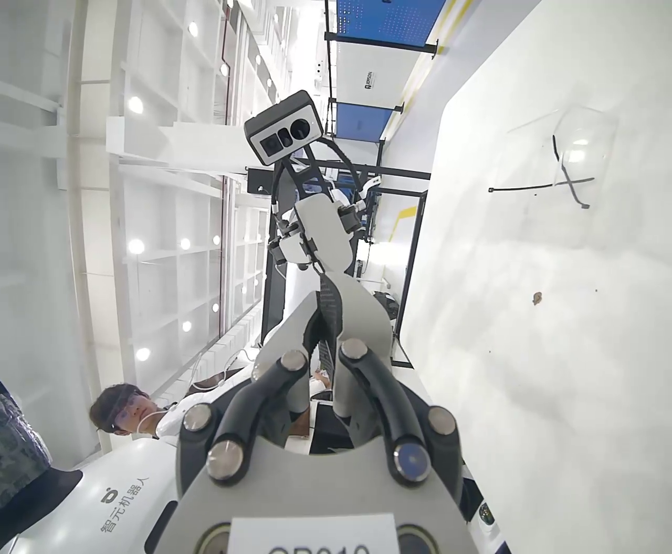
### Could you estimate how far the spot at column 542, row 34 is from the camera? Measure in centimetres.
It's 25.5 centimetres away.

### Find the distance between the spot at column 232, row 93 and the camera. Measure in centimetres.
About 356.1 centimetres from the camera.

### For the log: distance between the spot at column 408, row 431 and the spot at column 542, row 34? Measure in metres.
Somewhere around 0.446 metres.

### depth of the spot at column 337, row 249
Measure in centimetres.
It's roughly 18.4 centimetres from the lens.

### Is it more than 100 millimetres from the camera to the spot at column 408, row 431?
nope

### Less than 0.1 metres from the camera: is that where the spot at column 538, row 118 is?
nope

